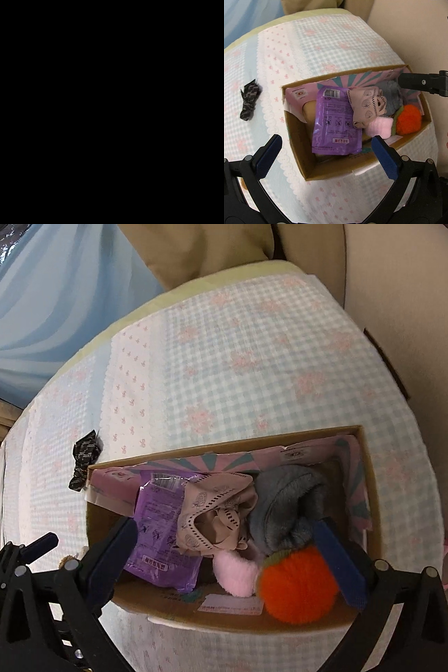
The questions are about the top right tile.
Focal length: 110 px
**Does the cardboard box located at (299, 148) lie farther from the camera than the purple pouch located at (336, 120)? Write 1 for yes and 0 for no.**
0

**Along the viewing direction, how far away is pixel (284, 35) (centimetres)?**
Maybe 28.9 centimetres.

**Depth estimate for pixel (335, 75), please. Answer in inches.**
It's 5.9 inches away.

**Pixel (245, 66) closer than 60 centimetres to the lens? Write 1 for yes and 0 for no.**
1

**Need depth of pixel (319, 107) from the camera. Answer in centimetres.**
Roughly 17.6 centimetres from the viewpoint.

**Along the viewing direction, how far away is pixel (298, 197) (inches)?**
7.2 inches, roughly.

